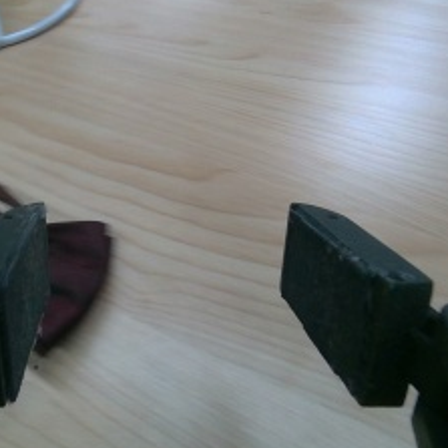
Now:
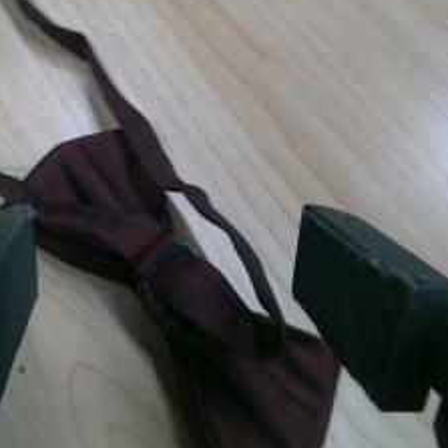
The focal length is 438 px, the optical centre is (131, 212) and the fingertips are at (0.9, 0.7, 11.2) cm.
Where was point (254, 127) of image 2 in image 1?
[5, 134]
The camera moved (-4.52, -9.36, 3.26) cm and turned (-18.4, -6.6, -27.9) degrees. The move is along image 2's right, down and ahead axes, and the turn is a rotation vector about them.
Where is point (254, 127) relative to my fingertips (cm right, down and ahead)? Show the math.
In image 1: (5, 134)
Lens distortion: small
Corrected for the turn = (5, 134) rotated by (18.4, 6.6, 27.9) degrees = (136, -63)
Disparity in y = -63 − 127 = -190 px
Pixels from centre = -63 − 212 = -275 px
Depth = (focal length × move down − pixels from centre × move ahead) / disparity = (438 × (-9.36) − (-275) × 3.26) / (-190) = (-4099.68 − (-896.5)) / (-190) = -3203.18 / (-190) = 16.9 cm
Right of the camera = (x − centre x) × depth / focal length = (254 − 131) × 16.9 / 438 = 4.7 cm
Down from the camera = (y − centre y) × depth / focal length = (127 − 212) × 16.9 / 438 = -3.3 cm
Offset = (right, down, depth) − fingertips = (4.7, -3.3, 16.9) − (0.9, 0.7, 11.2) = (3.8, -4.0, 5.7) cm
Between the fingers? no
